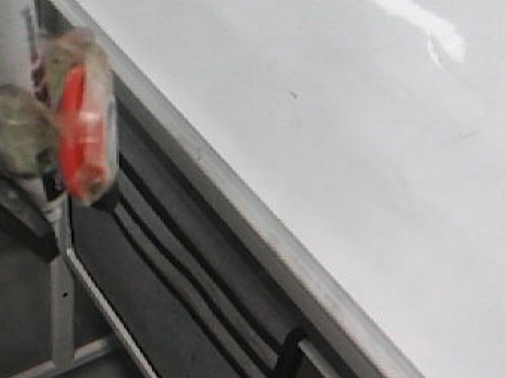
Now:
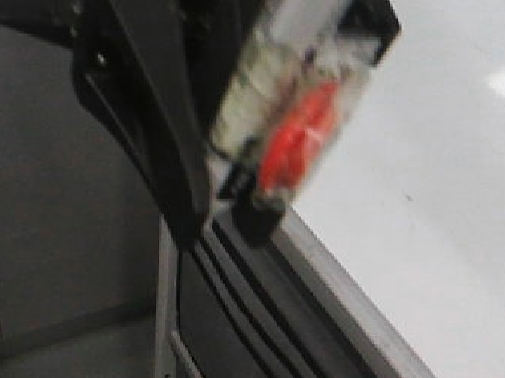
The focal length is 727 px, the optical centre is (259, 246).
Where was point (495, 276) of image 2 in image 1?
[373, 166]
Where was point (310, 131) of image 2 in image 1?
moved
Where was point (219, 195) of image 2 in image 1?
moved
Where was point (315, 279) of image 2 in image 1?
[204, 181]
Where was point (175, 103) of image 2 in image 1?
moved
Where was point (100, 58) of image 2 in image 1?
moved
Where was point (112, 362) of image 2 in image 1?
[7, 286]
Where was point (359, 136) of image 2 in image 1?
[241, 33]
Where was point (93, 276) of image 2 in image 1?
out of view
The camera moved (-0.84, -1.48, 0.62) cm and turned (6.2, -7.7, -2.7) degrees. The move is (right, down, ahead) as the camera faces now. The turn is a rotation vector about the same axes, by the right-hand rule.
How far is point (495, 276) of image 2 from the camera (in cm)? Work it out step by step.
Same point in image 1: (373, 166)
Lens distortion: small
Without the rotation = (373, 166) rotated by (-6.2, 7.7, 2.7) degrees = (477, 252)
Disparity in y = 252 - 276 = -24 px
Pixels from centre = 252 - 246 = 6 px
Depth = (focal length * move down - pixels from centre * move ahead) / disparity = (727 * (-1.48) - 6 * 0.62) / (-24) = (-1075.96 - 3.72) / (-24) = -1079.68 / (-24) = 45.0 cm
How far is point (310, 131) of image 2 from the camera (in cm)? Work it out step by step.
Same point in image 1: it moved, so can't triangulate
Depth by eye ≈ 15.9 cm
